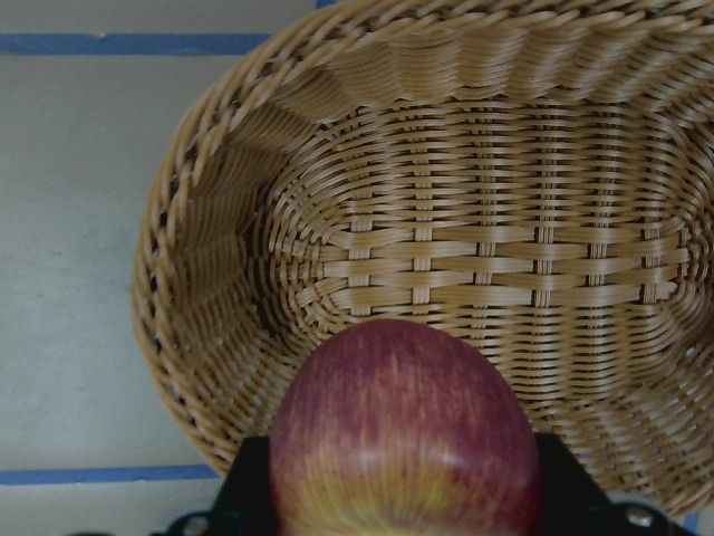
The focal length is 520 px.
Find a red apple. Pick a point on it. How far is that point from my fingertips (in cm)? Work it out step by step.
Where the fingertips would meet: pixel (397, 455), depth ≈ 16.0 cm
Red apple: pixel (403, 436), depth ≈ 12.0 cm
Forward = object depth - fingertip depth = 12.0 - 16.0 = -4.0 cm
Right of the fingertips ≈ -0.2 cm
Down from the fingertips ≈ -1.9 cm
Straight-line distance = sqrt(forward^2 + right^2 + down^2) = sqrt((-4.0)^2 + (-0.2)^2 + (-1.9)^2) = 4.4 cm
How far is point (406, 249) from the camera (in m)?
0.272
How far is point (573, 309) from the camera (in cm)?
28.9
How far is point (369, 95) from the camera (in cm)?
24.3
